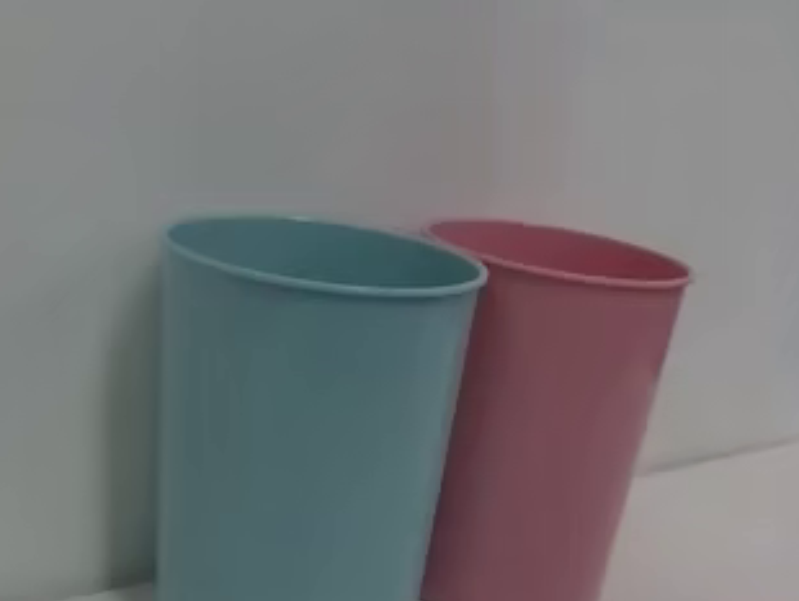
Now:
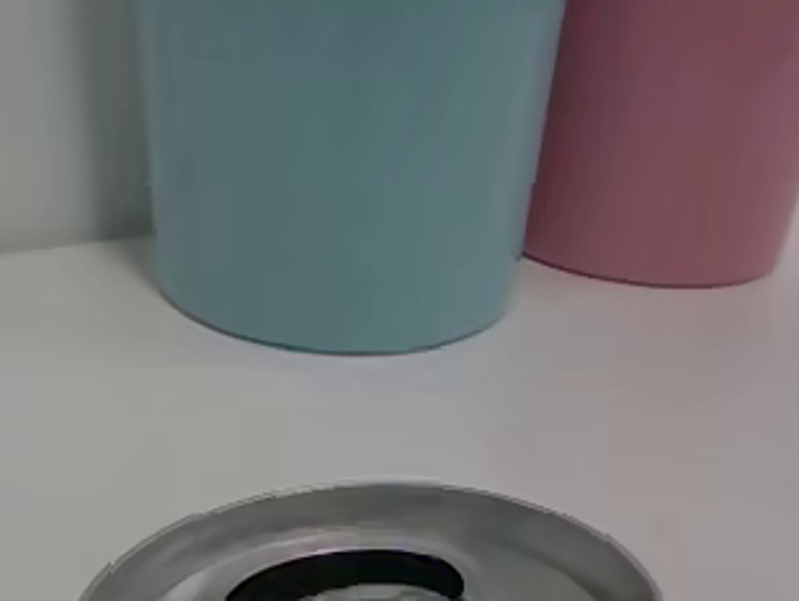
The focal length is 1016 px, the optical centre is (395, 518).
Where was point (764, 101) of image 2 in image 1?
[577, 513]
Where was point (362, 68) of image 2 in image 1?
[313, 532]
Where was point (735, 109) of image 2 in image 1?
[559, 518]
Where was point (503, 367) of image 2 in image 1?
out of view
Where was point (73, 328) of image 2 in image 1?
out of view
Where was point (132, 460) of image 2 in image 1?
out of view
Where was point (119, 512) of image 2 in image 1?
out of view
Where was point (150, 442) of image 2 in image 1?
out of view
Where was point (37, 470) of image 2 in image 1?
out of view
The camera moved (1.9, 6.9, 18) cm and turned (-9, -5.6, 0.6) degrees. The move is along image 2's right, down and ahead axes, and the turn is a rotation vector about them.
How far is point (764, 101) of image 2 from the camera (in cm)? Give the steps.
Match in image 1: (577, 513)
Lens distortion: small
Without the rotation = (577, 513) rotated by (9, 5.6, -0.6) degrees = (684, 347)
Shift in y = 347 - 101 = 246 px
Pixels from centre = 347 - 518 = -171 px
Depth = (focal length · move down - pixels from centre · move ahead) / shift = (1016 · 6.9 - (-171) · 18) / 246 = (7010.4 - (-3078)) / 246 = 10088.4 / 246 = 41.0 cm
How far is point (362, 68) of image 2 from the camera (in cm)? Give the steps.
Match in image 1: (313, 532)
Lens distortion: small
Without the rotation = (313, 532) rotated by (9, 5.6, -0.6) degrees = (412, 372)
Shift in y = 372 - 68 = 304 px
Pixels from centre = 372 - 518 = -146 px
Depth = (focal length · move down - pixels from centre · move ahead) / shift = (1016 · 6.9 - (-146) · 18) / 304 = (7010.4 - (-2628)) / 304 = 9638.4 / 304 = 31.7 cm
